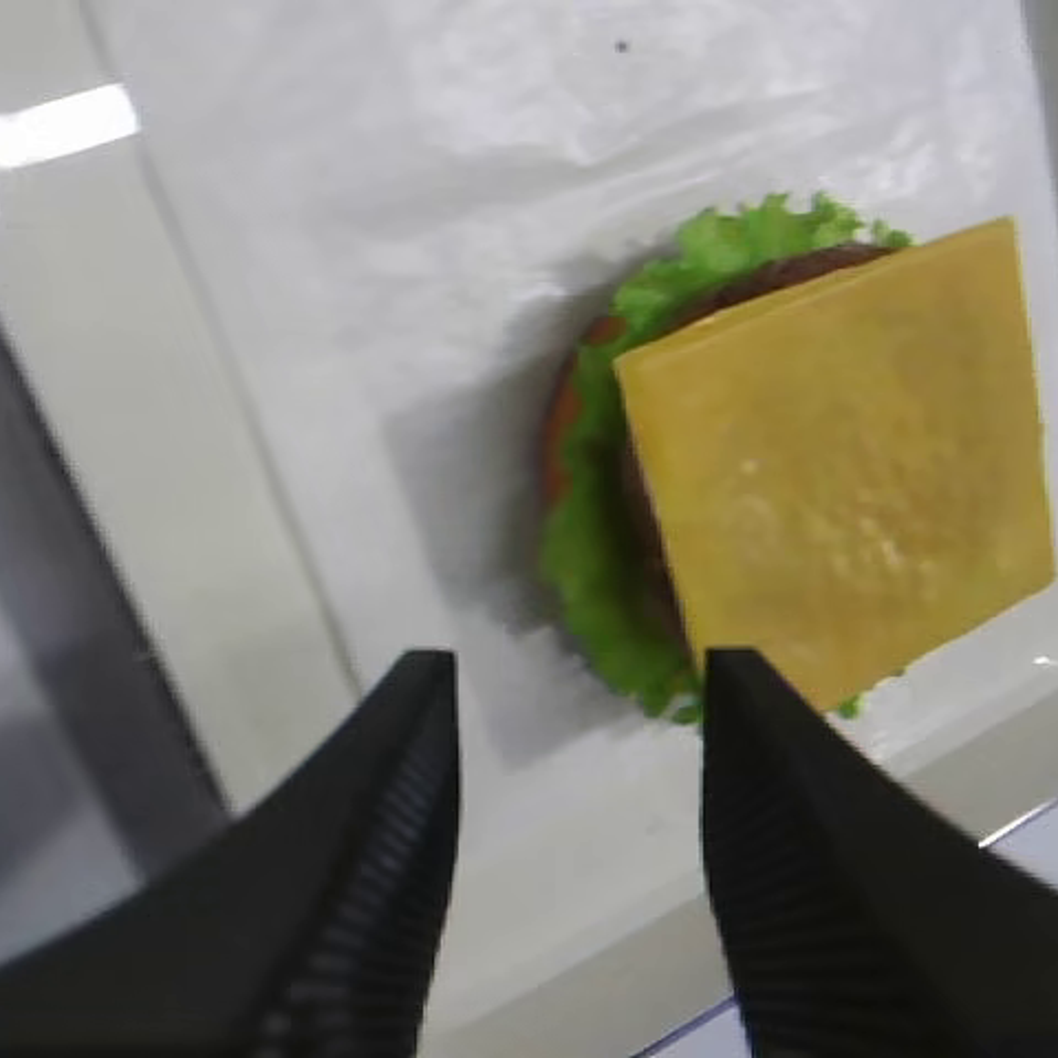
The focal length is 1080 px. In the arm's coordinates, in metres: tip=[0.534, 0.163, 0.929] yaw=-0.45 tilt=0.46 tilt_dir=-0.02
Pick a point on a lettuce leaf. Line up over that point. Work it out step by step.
Lettuce leaf: at (589, 560)
Spot straight below the gripper: (357, 532)
Gap right in the picture ≈ 0.040 m
Gap up in the picture ≈ -0.004 m
Picture right, in the arm's axes = (cos(yaw), sin(yaw)) = (cos(-0.45), sin(-0.45)) = (0.900, -0.435)
Picture up, in the arm's axes = (-sin(yaw), cos(yaw)) = (0.435, 0.900)
Move = gap right × picture right + gap up × picture up = 0.040 × (0.900, -0.435) + (-0.004) × (0.435, 0.900) = (0.034, -0.021) m
New position = tip + move = (0.534, 0.163) + (0.034, -0.021) = (0.568, 0.142) m
Length of the move = √(0.034² + (-0.021)²) = 0.040 m
Lined up before moving (within 0.02 m)? 0.040 ≥ 0.02, so no
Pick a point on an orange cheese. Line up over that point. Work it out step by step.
Orange cheese: at (840, 430)
Spot straight below the gripper: (357, 532)
Gap right in the picture ≈ 0.079 m
Gap up in the picture ≈ 0.022 m
Picture right, in the arm's axes = (cos(yaw), sin(yaw)) = (cos(-0.45), sin(-0.45)) = (0.900, -0.435)
Picture up, in the arm's axes = (-sin(yaw), cos(yaw)) = (0.435, 0.900)
Move = gap right × picture right + gap up × picture up = 0.079 × (0.900, -0.435) + 0.022 × (0.435, 0.900) = (0.081, -0.015) m
New position = tip + move = (0.534, 0.163) + (0.081, -0.015) = (0.615, 0.148) m
Length of the move = √(0.081² + (-0.015)²) = 0.082 m
Lined up before moving (within 0.02 m)? 0.082 ≥ 0.02, so no
